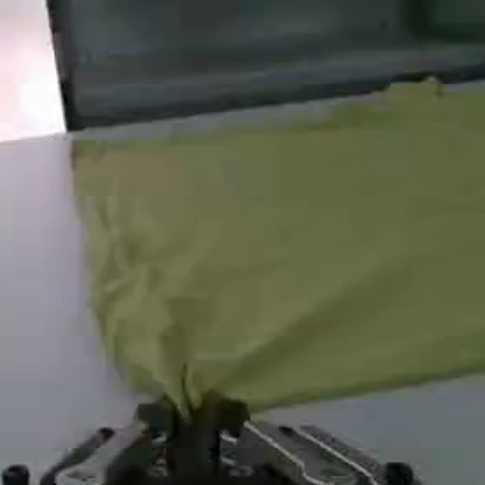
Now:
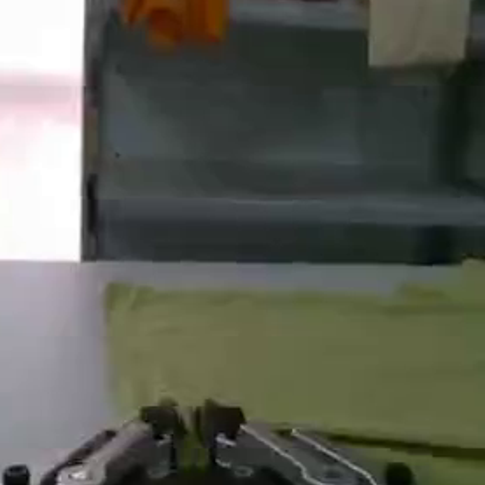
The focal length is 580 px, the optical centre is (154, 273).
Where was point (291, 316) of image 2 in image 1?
[231, 144]
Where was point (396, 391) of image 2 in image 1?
[309, 177]
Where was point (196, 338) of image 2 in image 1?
[149, 168]
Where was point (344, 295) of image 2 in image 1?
[281, 124]
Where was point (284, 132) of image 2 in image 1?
[249, 9]
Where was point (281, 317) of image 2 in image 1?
[222, 146]
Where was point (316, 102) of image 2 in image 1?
out of view
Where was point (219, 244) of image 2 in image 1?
hidden
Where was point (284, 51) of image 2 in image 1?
out of view
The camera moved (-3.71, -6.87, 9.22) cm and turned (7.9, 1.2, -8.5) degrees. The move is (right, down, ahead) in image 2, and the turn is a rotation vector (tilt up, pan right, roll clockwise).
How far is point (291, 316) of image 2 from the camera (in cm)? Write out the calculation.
Same point in image 1: (231, 144)
Lens distortion: small
Corrected for the turn = (231, 144) rotated by (-7.9, -1.2, 8.5) degrees = (229, 237)
Parallax in y = 237 − 316 = -79 px
Pixels from centre = 237 − 273 = -36 px
Depth = (focal length × move down − pixels from centre × move ahead) ÷ parallax = (580 × (-6.87) − (-36) × 9.22) ÷ (-79) = (-3984.6 − (-331.92)) ÷ (-79) = -3652.68 ÷ (-79) = 46.2 cm
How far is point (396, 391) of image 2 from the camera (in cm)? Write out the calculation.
Same point in image 1: (309, 177)
Lens distortion: small
Corrected for the turn = (309, 177) rotated by (-7.9, -1.2, 8.5) degrees = (301, 280)
Parallax in y = 280 − 391 = -111 px
Pixels from centre = 280 − 273 = 7 px
Depth = (focal length × move down − pixels from centre × move ahead) ÷ parallax = (580 × (-6.87) − 7 × 9.22) ÷ (-111) = (-3984.6 − 64.54) ÷ (-111) = -4049.14 ÷ (-111) = 36.5 cm
